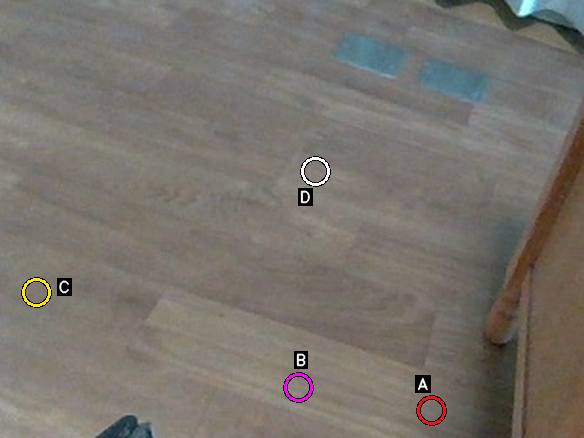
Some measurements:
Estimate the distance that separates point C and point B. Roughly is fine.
About 31 cm.
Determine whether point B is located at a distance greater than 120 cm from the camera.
no
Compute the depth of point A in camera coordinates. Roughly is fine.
Depth: 79 cm.
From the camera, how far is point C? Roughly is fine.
Roughly 86 cm from the viewpoint.
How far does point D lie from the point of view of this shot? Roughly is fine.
Looks like 113 cm.
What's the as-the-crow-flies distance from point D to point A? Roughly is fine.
Close to 45 cm.
